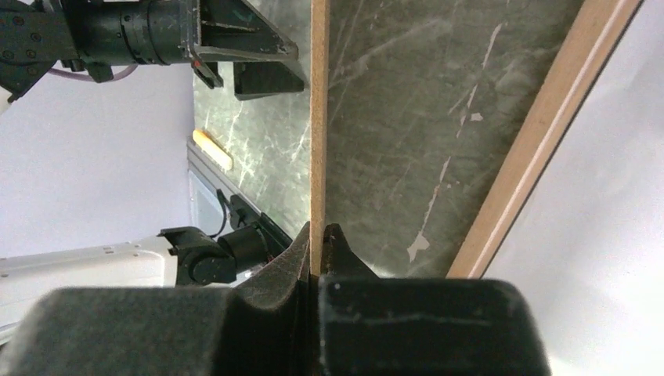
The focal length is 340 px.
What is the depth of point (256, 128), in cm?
48.5
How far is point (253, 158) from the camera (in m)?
0.513
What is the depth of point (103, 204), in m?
0.629
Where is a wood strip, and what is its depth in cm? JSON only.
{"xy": [572, 85], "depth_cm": 18.8}
